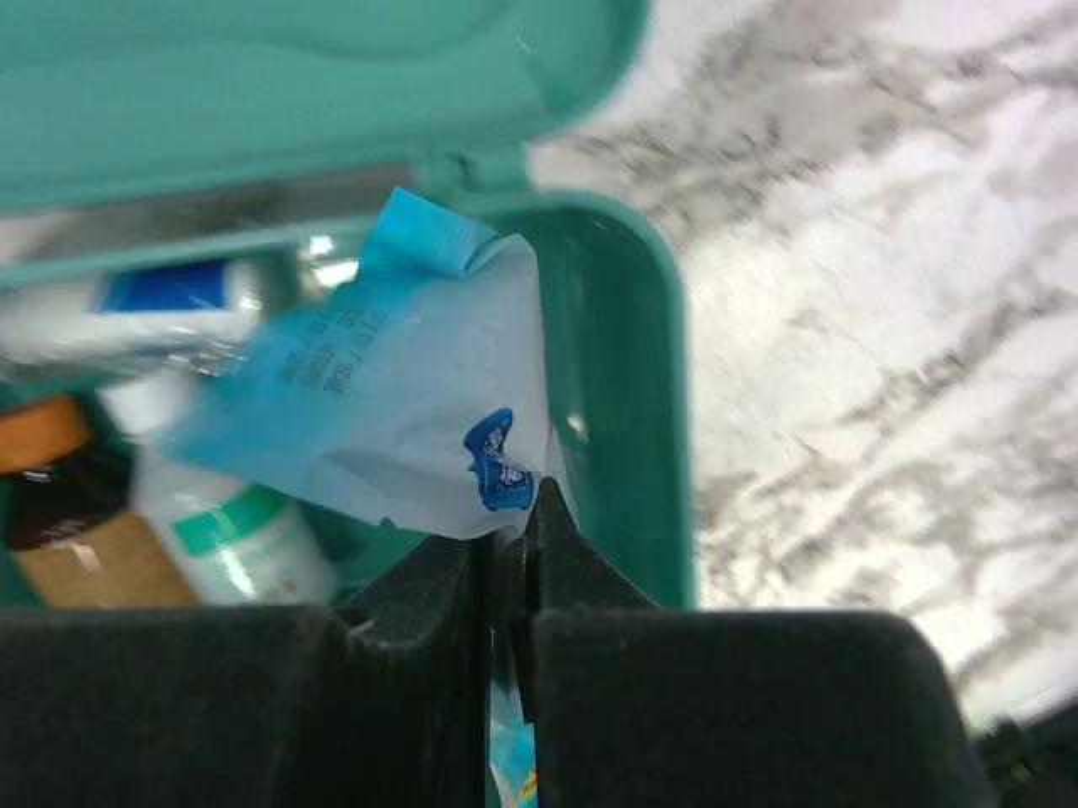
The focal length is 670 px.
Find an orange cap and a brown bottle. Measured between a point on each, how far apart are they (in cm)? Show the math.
Orange cap: pixel (39, 433), depth ≈ 20.9 cm
Brown bottle: pixel (85, 547), depth ≈ 21.4 cm
Offset in the image plane ≈ 3.9 cm
Depth offset = 21.4 - 20.9 = 0.5 cm
Distance = √(offset in the image plane² + depth offset²) = √(3.9² + 0.5²) = 3.9 cm
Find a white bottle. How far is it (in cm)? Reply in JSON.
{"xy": [241, 542], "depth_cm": 21.7}
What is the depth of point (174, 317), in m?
0.202
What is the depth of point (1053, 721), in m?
0.347
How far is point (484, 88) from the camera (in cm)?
21.9
